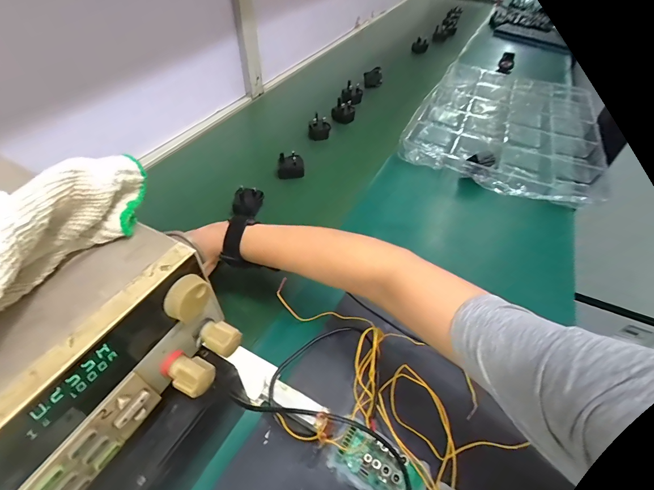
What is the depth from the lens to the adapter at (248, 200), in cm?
54.4
